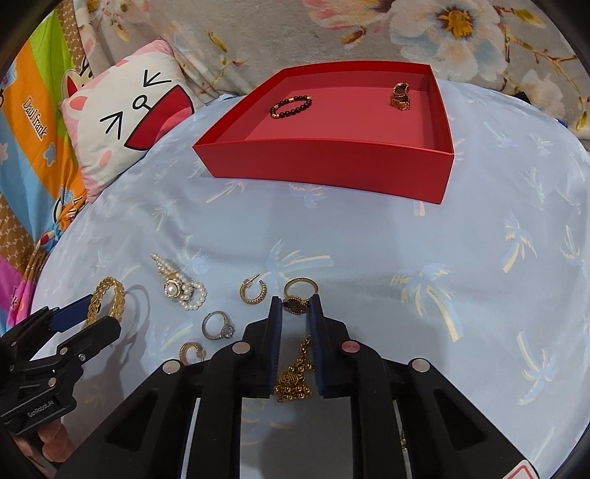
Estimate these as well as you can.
Operator: Estimate the distance between the camera and the point at 163,123.
Robot: 395 mm
Operator: the point at 430,95 further than 400 mm from cam
(yes/no)
Robot: no
Operator: How far does the camera sit from the point at 193,266?
Robot: 168 mm
